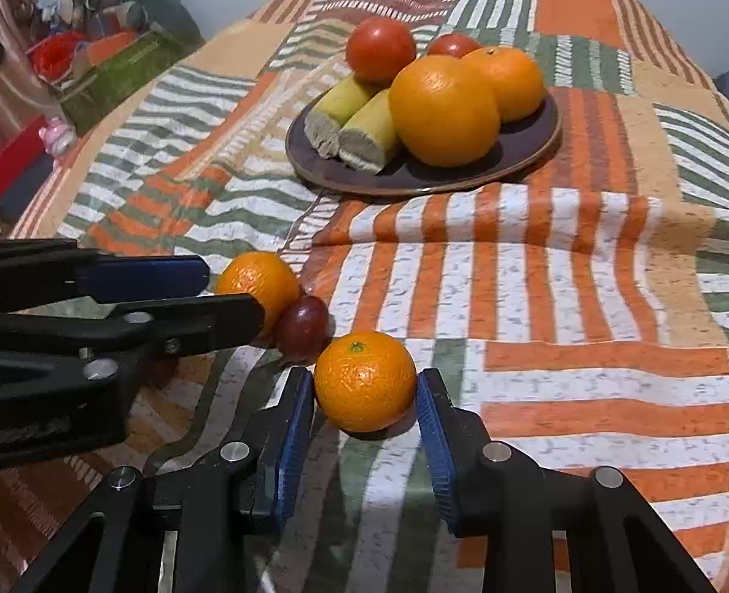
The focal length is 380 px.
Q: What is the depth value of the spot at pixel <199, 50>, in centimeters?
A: It's roughly 39.2 cm from the lens.
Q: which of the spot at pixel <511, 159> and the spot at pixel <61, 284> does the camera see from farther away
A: The more distant is the spot at pixel <511, 159>.
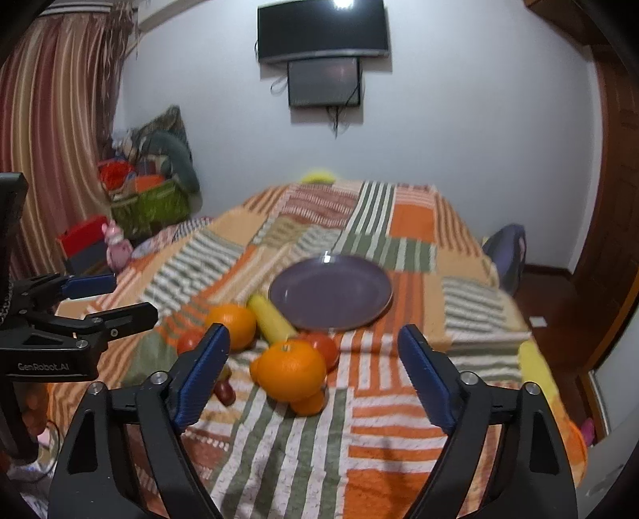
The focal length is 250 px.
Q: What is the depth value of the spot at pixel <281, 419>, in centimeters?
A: It's roughly 20.5 cm from the lens.
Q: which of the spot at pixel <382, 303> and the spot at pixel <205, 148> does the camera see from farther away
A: The more distant is the spot at pixel <205, 148>.
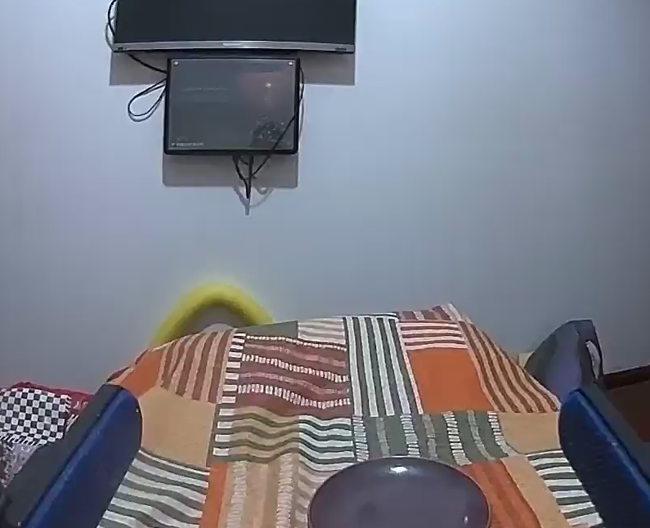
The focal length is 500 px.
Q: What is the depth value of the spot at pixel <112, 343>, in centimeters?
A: It's roughly 154.4 cm from the lens.
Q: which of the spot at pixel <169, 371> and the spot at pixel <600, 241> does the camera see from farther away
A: The more distant is the spot at pixel <600, 241>.
